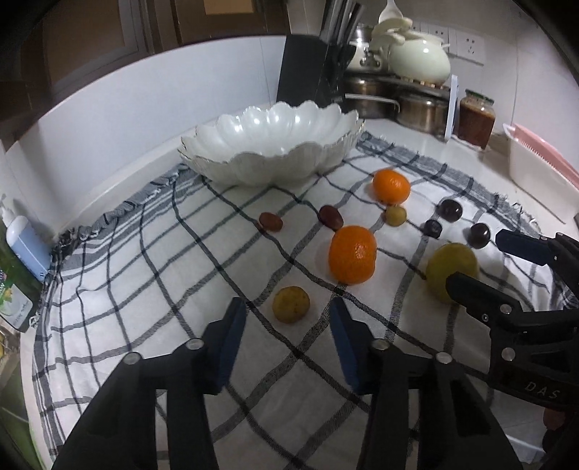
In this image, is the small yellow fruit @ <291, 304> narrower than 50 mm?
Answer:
Yes.
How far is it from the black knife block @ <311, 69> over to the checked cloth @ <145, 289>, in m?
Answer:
0.446 m.
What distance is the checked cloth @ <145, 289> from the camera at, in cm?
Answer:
19.0 cm.
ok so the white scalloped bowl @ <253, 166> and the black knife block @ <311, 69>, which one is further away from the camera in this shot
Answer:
The black knife block.
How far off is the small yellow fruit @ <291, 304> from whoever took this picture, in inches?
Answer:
5.8 in.
